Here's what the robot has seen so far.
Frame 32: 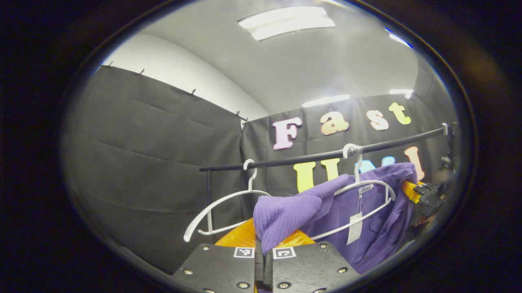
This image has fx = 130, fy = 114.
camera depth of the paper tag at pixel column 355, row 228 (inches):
7
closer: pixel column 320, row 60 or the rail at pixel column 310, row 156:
rail at pixel column 310, row 156
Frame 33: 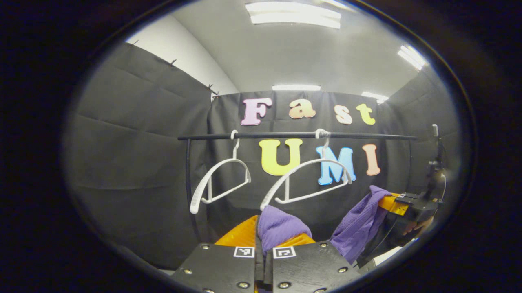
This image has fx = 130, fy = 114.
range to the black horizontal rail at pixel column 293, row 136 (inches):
14
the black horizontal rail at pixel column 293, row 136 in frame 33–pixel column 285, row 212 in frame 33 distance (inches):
24
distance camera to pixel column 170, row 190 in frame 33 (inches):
29
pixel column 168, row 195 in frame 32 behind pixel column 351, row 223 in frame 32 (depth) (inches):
19
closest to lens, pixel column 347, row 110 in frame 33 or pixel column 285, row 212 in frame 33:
pixel column 285, row 212 in frame 33
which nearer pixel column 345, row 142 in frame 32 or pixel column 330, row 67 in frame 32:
pixel column 345, row 142 in frame 32
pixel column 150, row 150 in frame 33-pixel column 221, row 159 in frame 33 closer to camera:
pixel column 150, row 150 in frame 33
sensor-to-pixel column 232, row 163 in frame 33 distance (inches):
39
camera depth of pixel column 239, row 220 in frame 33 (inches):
30
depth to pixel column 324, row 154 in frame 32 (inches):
10
